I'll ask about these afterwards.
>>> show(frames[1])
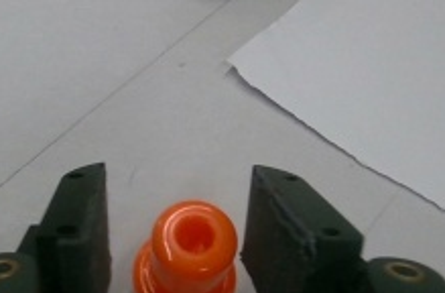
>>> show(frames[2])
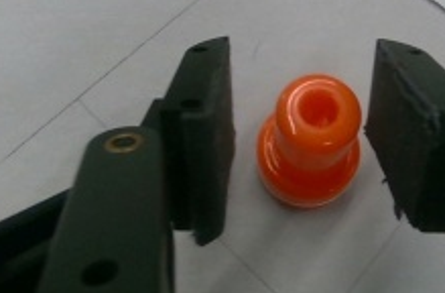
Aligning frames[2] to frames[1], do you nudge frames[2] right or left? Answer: left
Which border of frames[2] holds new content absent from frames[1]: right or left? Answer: left
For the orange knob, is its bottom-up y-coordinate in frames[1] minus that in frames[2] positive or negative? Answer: negative
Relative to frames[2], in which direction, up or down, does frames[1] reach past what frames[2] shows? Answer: up
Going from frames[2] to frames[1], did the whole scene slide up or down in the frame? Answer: down
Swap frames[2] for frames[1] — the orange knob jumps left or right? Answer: left
